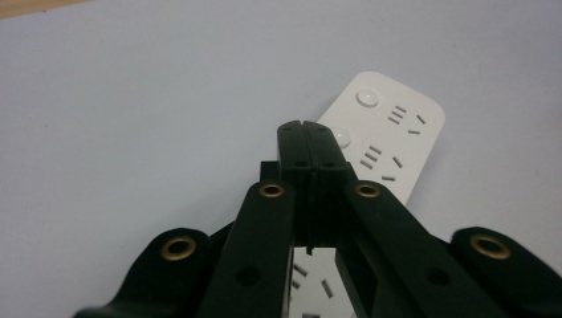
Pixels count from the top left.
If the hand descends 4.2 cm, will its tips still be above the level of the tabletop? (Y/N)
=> Y
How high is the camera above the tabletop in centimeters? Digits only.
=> 16.7
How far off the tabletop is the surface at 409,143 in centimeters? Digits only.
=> 3.0
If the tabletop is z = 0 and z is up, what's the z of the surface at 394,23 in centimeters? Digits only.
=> 0.0
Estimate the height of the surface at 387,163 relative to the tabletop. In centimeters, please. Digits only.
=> 3.0
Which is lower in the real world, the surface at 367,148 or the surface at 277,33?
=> surface at 277,33
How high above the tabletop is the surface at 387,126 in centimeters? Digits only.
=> 3.1
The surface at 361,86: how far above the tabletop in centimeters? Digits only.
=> 3.1
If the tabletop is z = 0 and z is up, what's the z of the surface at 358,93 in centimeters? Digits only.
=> 3.3
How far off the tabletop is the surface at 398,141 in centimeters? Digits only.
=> 3.0
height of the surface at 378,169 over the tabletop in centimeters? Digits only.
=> 3.0
